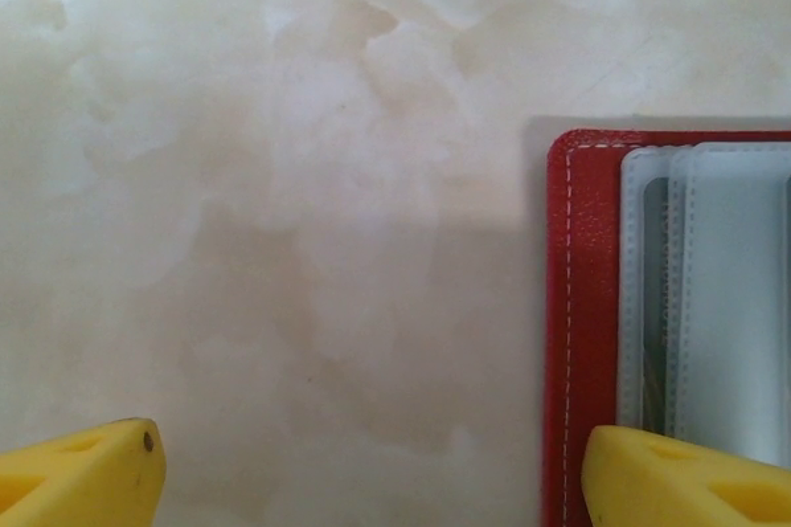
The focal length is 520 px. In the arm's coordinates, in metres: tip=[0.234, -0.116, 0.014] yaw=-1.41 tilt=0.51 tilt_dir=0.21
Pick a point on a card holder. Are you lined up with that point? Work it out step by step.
Card holder: at (732, 389)
Going straight down, the gripper lands at: (374, 438)
Gap right in the picture ~ 0.065 m
Gap up in the picture ~ 0.011 m
Picture right, in the arm's axes = (cos(yaw), sin(yaw)) = (cos(-1.41), sin(-1.41)) = (0.160, -0.987)
Picture up, in the arm's axes = (-sin(yaw), cos(yaw)) = (0.987, 0.160)
Move = gap right * picture right + gap up * picture up = 0.065 * (0.160, -0.987) + 0.011 * (0.987, 0.160) = (0.021, -0.062) m
New position = tip + move = (0.234, -0.116) + (0.021, -0.062) = (0.255, -0.178) m
Length of the move = sqrt(0.021**2 + (-0.062)**2) = 0.065 m
Lined up (within 0.02 m)? 0.065 >= 0.02, so no
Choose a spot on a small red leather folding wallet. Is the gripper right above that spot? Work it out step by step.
Small red leather folding wallet: at (582, 248)
Going straight down, the gripper lands at: (374, 438)
Gap right in the picture ~ 0.038 m
Gap up in the picture ~ 0.036 m
Picture right, in the arm's axes = (cos(yaw), sin(yaw)) = (cos(-1.41), sin(-1.41)) = (0.160, -0.987)
Picture up, in the arm's axes = (-sin(yaw), cos(yaw)) = (0.987, 0.160)
Move = gap right * picture right + gap up * picture up = 0.038 * (0.160, -0.987) + 0.036 * (0.987, 0.160) = (0.042, -0.032) m
New position = tip + move = (0.234, -0.116) + (0.042, -0.032) = (0.276, -0.148) m
Length of the move = sqrt(0.042**2 + (-0.032)**2) = 0.053 m
Lined up (within 0.02 m)? 0.053 >= 0.02, so no
